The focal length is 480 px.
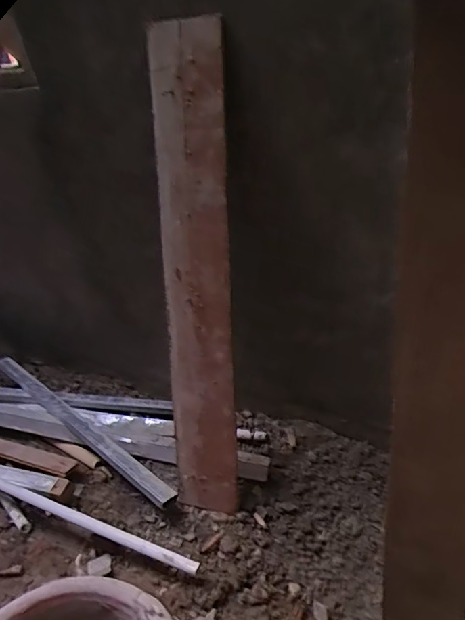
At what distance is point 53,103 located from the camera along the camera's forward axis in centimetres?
70.7

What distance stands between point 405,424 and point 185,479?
1.325ft

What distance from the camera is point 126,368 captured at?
1.154m

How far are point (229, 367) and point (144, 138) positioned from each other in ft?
1.184

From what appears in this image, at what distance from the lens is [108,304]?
1.028m

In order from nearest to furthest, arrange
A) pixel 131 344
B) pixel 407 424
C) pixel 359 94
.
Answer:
pixel 407 424, pixel 359 94, pixel 131 344

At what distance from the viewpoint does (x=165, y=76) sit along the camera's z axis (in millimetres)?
575

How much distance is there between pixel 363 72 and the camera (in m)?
0.534

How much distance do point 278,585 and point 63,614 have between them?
0.276 metres

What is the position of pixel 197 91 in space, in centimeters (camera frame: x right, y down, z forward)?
(-4.2, -26.2, 58.0)

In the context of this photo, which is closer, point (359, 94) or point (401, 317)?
point (401, 317)

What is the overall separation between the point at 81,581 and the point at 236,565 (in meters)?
0.211

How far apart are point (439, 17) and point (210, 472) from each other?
2.029ft

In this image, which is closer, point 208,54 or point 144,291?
point 208,54

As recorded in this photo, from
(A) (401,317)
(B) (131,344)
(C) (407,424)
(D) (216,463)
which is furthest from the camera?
(B) (131,344)

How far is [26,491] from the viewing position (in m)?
0.775

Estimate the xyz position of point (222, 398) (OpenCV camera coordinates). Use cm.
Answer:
(-1.4, 12.3, 67.1)

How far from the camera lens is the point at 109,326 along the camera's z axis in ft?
3.503

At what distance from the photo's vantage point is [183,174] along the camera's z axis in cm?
61.0

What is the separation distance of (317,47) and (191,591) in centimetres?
68.4

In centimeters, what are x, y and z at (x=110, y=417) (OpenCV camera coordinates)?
(-23.1, 20.4, 91.7)

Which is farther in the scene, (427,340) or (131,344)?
(131,344)

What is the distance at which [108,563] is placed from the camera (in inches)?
27.63
